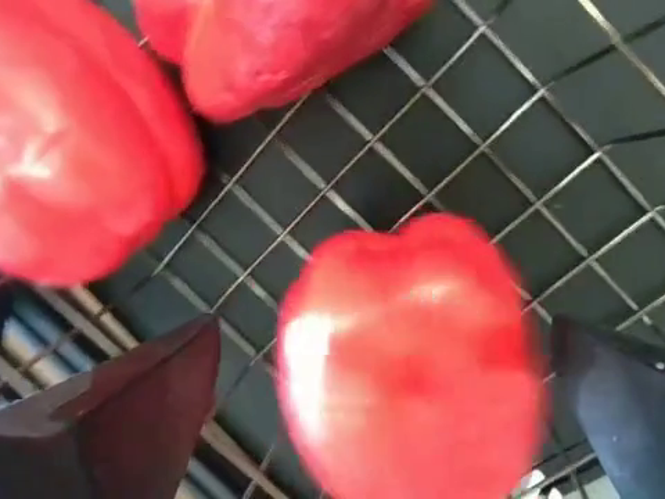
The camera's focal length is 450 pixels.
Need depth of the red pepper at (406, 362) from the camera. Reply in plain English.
The red pepper at (406, 362) lies at roughly 4.2 inches from the camera.

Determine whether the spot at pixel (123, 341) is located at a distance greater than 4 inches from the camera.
Yes

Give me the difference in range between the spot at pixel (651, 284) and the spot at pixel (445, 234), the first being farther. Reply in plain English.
The depth of the spot at pixel (651, 284) exceeds that of the spot at pixel (445, 234) by 2.1 inches.

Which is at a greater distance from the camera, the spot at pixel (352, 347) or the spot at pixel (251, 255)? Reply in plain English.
Of the spot at pixel (352, 347) and the spot at pixel (251, 255), the camera is farther from the spot at pixel (251, 255).

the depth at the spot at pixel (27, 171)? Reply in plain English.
Measured from the camera, the spot at pixel (27, 171) is 4.7 inches away.

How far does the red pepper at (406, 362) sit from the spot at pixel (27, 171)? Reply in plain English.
The Euclidean distance from the spot at pixel (27, 171) to the red pepper at (406, 362) measures 4.3 inches.

